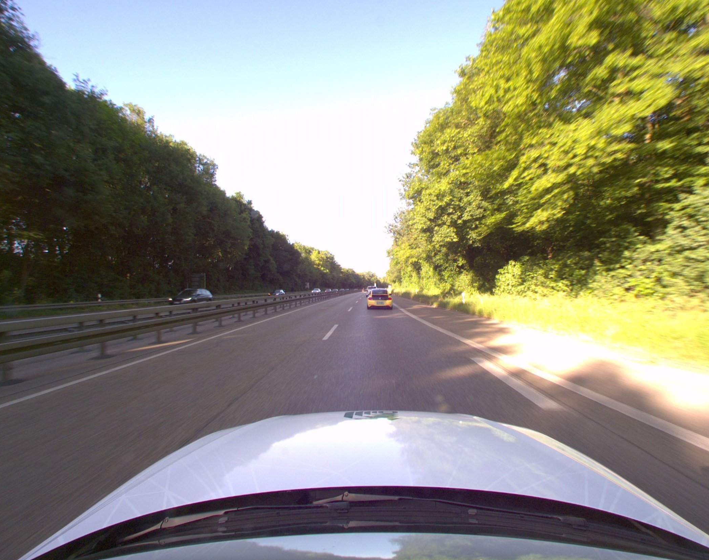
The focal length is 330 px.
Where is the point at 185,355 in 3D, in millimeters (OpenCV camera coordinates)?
(-3792, 1696, 7545)

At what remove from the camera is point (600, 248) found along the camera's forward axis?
14.9m

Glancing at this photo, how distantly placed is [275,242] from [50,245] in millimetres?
50225

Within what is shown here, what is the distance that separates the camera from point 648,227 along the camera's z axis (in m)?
13.8

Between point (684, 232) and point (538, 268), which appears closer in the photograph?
point (684, 232)

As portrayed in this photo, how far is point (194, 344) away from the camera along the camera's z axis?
9054 millimetres

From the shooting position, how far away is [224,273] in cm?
5744

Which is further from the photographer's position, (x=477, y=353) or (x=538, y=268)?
(x=538, y=268)

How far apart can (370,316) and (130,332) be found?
1112 centimetres

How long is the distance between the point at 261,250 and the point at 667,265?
209 ft

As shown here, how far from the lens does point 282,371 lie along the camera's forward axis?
6096 mm

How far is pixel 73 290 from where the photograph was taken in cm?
2799

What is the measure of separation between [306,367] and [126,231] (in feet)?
108

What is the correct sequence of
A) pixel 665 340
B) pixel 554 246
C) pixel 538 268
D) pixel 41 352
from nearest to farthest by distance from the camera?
pixel 41 352
pixel 665 340
pixel 538 268
pixel 554 246

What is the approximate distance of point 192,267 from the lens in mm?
47273

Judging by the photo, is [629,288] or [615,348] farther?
[629,288]

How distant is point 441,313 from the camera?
62.4ft

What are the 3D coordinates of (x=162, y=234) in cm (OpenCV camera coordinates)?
(-1811, -428, 3193)

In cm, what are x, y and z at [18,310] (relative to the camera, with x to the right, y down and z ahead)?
(-1980, 177, 2013)

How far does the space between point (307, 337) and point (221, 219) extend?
38.4 meters

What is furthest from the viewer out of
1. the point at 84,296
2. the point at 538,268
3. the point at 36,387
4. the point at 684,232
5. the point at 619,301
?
the point at 84,296

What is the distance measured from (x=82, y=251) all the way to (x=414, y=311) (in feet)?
85.9

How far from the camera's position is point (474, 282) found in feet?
92.3
